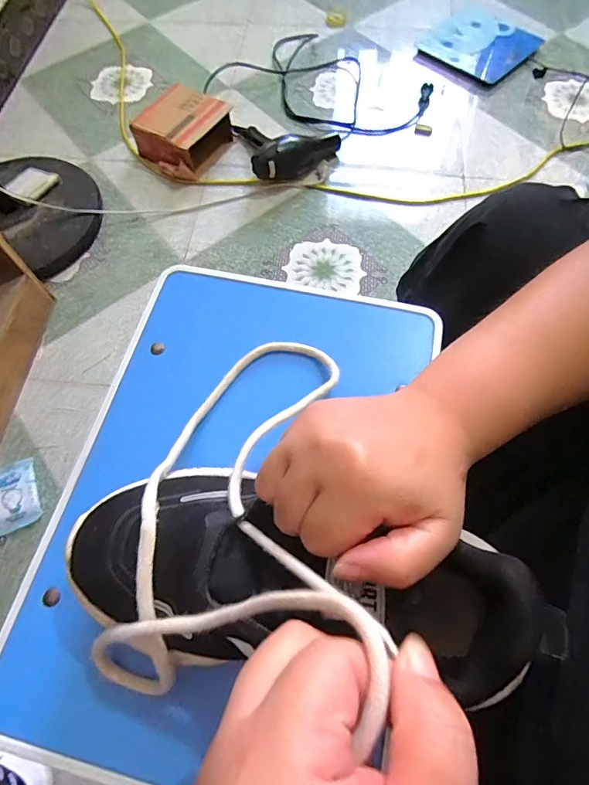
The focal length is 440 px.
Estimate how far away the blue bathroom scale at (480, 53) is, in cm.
119.9
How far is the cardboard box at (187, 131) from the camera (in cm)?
102.9
